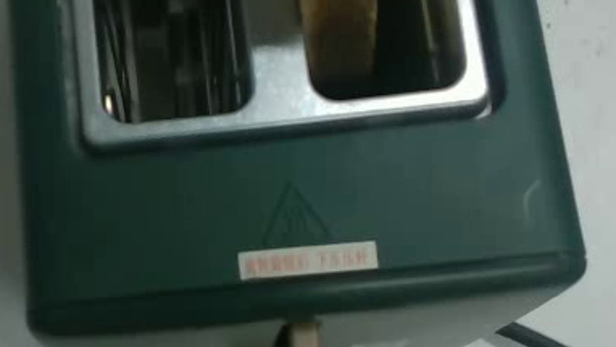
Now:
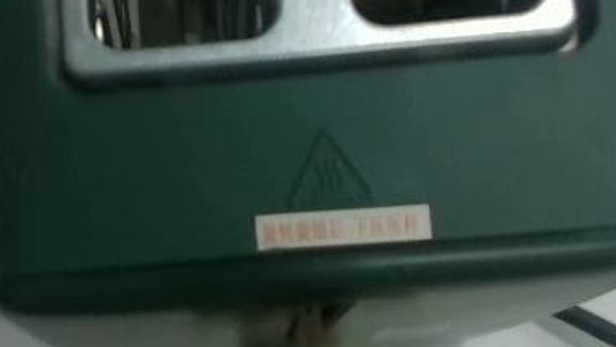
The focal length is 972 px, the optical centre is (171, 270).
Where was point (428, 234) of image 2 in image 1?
[375, 264]
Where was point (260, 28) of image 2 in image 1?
[239, 103]
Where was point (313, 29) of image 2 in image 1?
[280, 104]
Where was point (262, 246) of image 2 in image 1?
[244, 276]
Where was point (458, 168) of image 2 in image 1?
[398, 212]
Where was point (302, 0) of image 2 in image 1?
[270, 82]
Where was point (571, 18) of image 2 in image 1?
[485, 92]
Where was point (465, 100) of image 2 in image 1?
[402, 158]
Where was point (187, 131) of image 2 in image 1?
[182, 187]
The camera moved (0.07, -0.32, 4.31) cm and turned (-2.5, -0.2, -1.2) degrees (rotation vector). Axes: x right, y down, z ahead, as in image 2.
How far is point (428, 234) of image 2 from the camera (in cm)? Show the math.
Same point in image 1: (375, 264)
Lens distortion: small
With the camera's turn undone = (375, 264) rotated by (2.5, 0.2, 1.2) degrees = (379, 226)
Disparity in x = 379 − 428 = -49 px
Pixels from centre = 379 − 171 = 208 px
Depth = (focal length × move right − pixels from centre × move ahead) ÷ disparity = (972 × 0.07 − 208 × 4.31) ÷ (-49) = (68.04 − 896.48) ÷ (-49) = -828.44 ÷ (-49) = 16.9 cm
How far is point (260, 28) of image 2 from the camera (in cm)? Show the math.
Same point in image 1: (239, 103)
Lens distortion: small
With the camera's turn undone = (239, 103) rotated by (2.5, 0.2, 1.2) degrees = (247, 60)
Disparity in y = 60 − 28 = 32 px
Pixels from centre = 60 − 270 = -210 px
Depth = (focal length × move down − pixels from centre × move ahead) ÷ disparity = (972 × (-0.32) − (-210) × 4.31) ÷ 32 = (-311.04 − (-905.1)) ÷ 32 = 594.06 ÷ 32 = 18.6 cm
